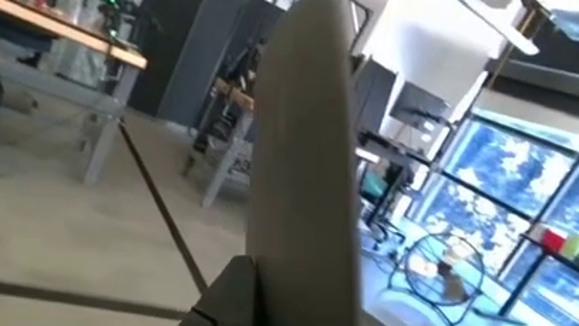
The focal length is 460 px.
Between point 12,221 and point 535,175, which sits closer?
point 12,221

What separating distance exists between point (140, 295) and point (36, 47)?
1667 mm

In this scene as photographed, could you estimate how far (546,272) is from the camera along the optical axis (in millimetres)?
4385

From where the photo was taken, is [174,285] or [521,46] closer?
[174,285]

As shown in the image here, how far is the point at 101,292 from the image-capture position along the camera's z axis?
1.793 metres

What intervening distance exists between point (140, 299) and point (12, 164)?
1256mm

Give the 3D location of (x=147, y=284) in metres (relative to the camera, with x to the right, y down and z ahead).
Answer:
(-0.653, 0.556, 2.023)

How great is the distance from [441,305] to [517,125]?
2.445 metres

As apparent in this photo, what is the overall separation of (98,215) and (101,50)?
892mm

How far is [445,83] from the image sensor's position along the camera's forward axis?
5351mm

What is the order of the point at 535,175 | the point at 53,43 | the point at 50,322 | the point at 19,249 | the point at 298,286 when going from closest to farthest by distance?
the point at 298,286, the point at 50,322, the point at 19,249, the point at 53,43, the point at 535,175

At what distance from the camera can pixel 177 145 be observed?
178.89 inches

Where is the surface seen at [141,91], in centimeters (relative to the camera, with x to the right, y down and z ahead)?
(-151.8, -72.8, 462.4)

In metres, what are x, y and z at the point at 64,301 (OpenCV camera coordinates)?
(-0.853, 0.524, 1.624)

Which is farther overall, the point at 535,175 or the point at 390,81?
the point at 535,175

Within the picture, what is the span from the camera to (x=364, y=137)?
3.868m

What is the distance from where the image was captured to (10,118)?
284.7 cm

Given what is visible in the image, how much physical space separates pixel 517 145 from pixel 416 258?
2.048 metres

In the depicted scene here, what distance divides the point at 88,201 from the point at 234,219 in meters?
1.162

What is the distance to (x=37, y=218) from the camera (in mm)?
2064

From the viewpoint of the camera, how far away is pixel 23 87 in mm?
2284

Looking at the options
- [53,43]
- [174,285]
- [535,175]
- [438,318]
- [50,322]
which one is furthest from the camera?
[535,175]

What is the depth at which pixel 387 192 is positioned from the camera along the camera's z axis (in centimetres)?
467.0
